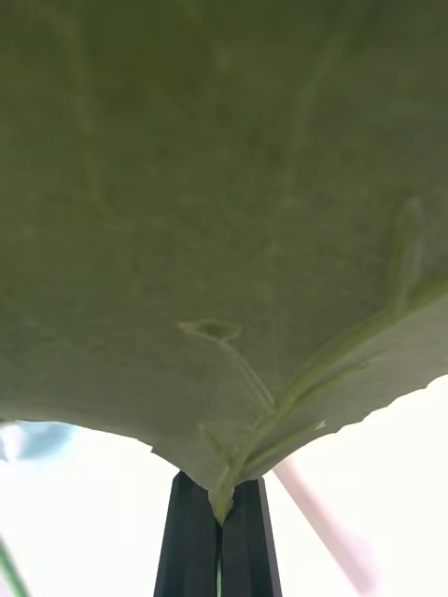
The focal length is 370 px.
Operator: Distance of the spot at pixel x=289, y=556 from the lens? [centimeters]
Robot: About 20.4 cm from the camera.
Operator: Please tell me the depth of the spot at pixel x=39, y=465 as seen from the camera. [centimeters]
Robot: 21.6 cm, roughly.
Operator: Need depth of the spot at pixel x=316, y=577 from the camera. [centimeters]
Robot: Maybe 20.3 cm.
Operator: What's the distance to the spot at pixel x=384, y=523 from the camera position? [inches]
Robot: Maybe 8.1 in.
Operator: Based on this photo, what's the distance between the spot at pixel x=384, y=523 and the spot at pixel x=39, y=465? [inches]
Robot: 8.0 in or so.
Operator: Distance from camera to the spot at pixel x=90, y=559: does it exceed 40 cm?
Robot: no
